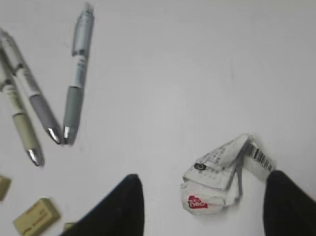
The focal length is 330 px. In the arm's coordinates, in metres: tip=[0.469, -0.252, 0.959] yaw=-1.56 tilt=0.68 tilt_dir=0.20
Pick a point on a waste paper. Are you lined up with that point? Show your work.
Waste paper: at (221, 172)
Where the gripper would land, going straight down: (230, 206)
Error right in the image ≈ -0.007 m
Error up in the image ≈ 0.027 m
Image right, in the arm's axes = (cos(yaw), sin(yaw)) = (cos(-1.56), sin(-1.56)) = (0.011, -1.000)
Image up, in the arm's axes = (-sin(yaw), cos(yaw)) = (1.000, 0.011)
Move = error right × image right + error up × image up = -0.007 × (0.011, -1.000) + 0.027 × (1.000, 0.011) = (0.027, 0.007) m
Goal = tip + move = (0.469, -0.252) + (0.027, 0.007) = (0.496, -0.245) m
Distance to move = √(0.027² + 0.007²) = 0.028 m
Lined up (within 0.02 m)? 0.028 ≥ 0.02, so no
